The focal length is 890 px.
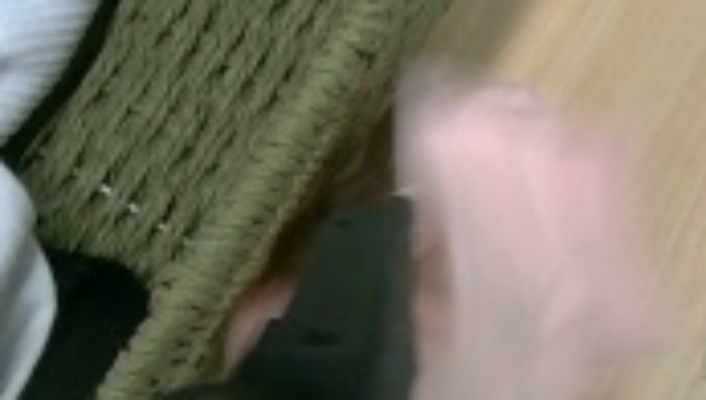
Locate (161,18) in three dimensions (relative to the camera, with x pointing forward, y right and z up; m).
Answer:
(0.262, -0.053, 0.051)

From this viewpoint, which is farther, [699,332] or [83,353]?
[699,332]

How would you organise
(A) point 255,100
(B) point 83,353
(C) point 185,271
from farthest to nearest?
(A) point 255,100, (B) point 83,353, (C) point 185,271

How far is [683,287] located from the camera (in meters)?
0.271

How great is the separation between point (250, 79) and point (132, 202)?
0.156ft

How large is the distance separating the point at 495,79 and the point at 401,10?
11.7 centimetres

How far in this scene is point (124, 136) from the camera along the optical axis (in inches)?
10.13

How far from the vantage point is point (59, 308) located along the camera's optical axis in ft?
0.776

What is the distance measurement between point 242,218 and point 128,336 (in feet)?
0.369

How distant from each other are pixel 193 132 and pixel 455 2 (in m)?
0.089

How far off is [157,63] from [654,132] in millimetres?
154

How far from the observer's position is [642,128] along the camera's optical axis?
277mm

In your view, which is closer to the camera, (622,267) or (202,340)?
(202,340)

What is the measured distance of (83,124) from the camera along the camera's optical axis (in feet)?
0.842

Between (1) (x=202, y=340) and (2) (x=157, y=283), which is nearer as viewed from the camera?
(1) (x=202, y=340)

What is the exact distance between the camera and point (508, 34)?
276mm

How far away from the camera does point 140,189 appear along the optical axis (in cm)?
25.5

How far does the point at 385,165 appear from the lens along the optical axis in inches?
10.24

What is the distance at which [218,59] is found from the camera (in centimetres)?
26.1

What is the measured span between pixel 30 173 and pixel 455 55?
0.410 feet

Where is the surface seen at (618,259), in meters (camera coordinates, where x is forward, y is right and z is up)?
(0.269, 0.083, -0.019)

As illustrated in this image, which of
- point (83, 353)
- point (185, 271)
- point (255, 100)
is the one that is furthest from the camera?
point (255, 100)

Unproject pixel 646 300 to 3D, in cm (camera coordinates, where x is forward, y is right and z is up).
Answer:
(26.9, 9.3, -3.2)
